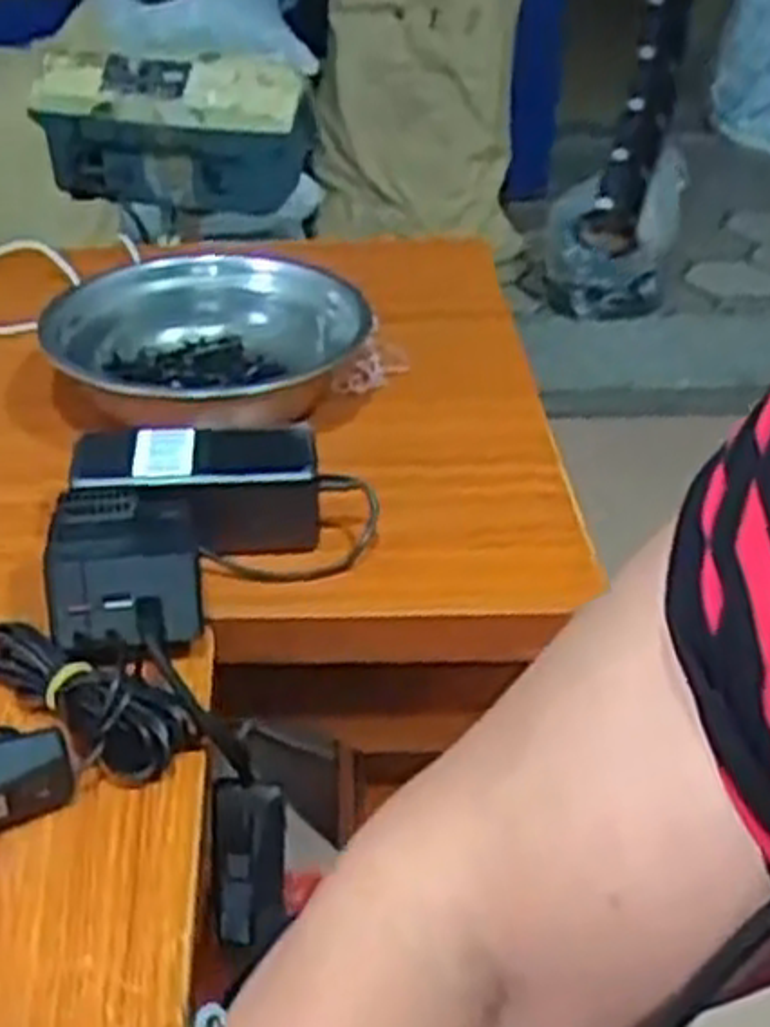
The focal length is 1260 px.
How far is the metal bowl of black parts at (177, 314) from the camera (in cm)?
81.5
